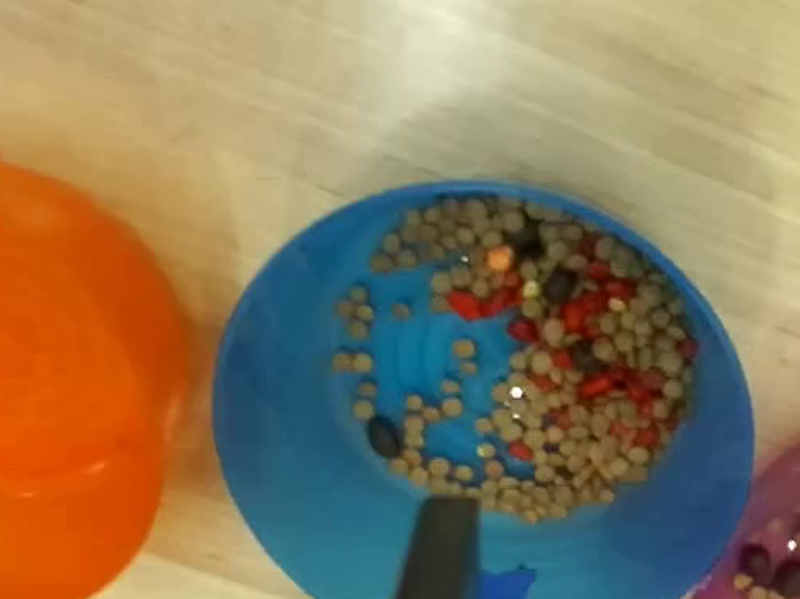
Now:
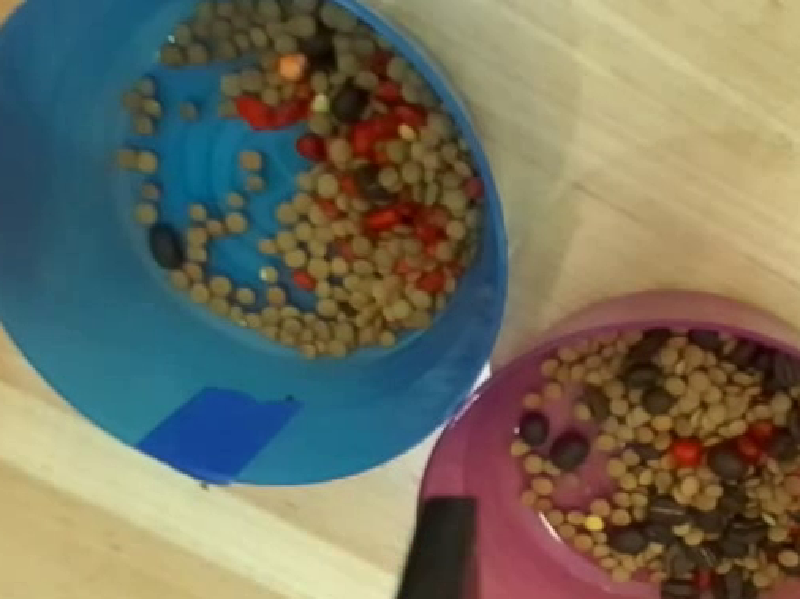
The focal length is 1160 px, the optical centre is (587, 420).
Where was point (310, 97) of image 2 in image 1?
[520, 284]
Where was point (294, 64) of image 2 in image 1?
[502, 255]
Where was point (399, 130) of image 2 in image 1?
[609, 304]
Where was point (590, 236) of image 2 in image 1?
[798, 374]
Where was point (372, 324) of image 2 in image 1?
[590, 484]
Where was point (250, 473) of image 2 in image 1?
out of view
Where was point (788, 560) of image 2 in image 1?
out of view
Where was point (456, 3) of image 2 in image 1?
[651, 178]
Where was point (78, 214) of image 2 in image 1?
[306, 423]
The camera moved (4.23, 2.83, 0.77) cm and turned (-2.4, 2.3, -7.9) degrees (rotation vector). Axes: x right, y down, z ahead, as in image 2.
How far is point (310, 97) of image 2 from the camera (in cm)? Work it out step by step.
Match in image 1: (520, 284)
Lens distortion: small
Corrected for the turn = (520, 284) rotated by (2.4, -2.3, 7.9) degrees = (496, 223)
Shift in x = 496 - 310 = 186 px
Pixels from centre = 496 - 587 = -91 px
Depth = (focal length × move right - pixels from centre × move ahead) / shift = (1160 × 4.23 - (-91) × 0.77) / 186 = (4906.8 - (-70.07)) / 186 = 4976.87 / 186 = 26.8 cm
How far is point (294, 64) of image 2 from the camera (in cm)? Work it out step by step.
Match in image 1: (502, 255)
Lens distortion: small
Corrected for the turn = (502, 255) rotated by (2.4, -2.3, 7.9) degrees = (482, 191)
Shift in x = 482 - 294 = 188 px
Pixels from centre = 482 - 587 = -105 px
Depth = (focal length × move right - pixels from centre × move ahead) / shift = (1160 × 4.23 - (-105) × 0.77) / 188 = (4906.8 - (-80.85)) / 188 = 4987.65 / 188 = 26.5 cm
